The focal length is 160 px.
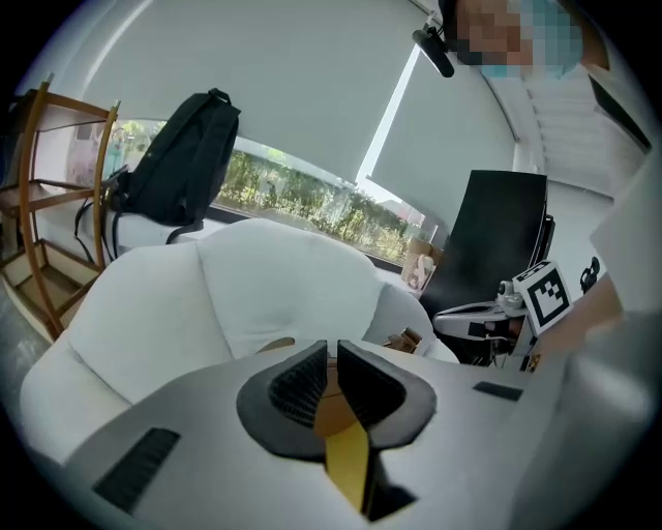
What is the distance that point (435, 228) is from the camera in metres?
0.981

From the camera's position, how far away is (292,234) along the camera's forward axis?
36.0 centimetres

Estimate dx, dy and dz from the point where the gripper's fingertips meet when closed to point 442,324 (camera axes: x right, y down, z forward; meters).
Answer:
(0.149, 0.034, 0.075)

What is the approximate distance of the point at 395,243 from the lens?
42.75 inches

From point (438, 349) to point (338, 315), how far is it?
0.349 m

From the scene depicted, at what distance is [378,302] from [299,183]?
0.675m

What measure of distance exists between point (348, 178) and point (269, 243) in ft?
1.788

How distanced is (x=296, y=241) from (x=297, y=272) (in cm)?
7.4

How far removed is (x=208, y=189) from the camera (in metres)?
0.401

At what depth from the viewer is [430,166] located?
70.8 centimetres

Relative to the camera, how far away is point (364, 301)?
1.365 ft

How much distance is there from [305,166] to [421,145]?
0.628m

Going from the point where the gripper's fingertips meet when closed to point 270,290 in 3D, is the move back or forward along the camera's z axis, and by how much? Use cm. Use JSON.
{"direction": "forward", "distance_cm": 19.0}

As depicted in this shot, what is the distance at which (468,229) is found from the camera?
526 millimetres

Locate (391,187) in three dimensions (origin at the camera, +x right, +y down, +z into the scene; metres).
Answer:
(0.296, -0.367, 0.696)

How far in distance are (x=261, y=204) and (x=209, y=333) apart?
0.682 meters

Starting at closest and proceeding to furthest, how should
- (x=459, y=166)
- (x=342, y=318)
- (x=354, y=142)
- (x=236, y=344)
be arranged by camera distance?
(x=236, y=344) → (x=342, y=318) → (x=354, y=142) → (x=459, y=166)

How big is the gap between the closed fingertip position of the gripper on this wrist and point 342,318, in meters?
0.284

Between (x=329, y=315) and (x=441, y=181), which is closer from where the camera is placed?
(x=329, y=315)

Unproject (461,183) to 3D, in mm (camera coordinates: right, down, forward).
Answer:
(892, -540, 813)

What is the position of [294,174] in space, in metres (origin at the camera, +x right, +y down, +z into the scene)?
(-0.186, -0.445, 0.715)

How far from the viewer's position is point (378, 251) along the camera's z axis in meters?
1.060

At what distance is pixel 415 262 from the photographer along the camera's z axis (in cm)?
78.3

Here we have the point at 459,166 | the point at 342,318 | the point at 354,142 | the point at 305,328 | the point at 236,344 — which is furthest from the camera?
the point at 459,166

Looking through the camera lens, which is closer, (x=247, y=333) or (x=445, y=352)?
(x=247, y=333)

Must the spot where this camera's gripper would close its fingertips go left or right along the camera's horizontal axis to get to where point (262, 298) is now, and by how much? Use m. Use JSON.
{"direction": "left", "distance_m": 0.143}

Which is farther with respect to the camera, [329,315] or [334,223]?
[334,223]
